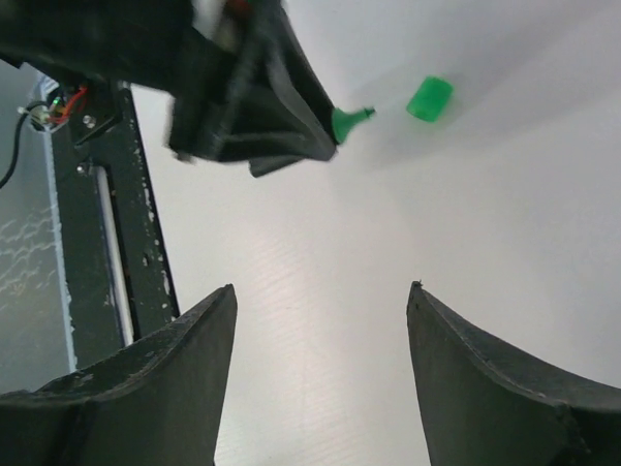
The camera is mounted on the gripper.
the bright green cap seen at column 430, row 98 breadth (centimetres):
2.6
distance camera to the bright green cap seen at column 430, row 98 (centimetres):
34.2
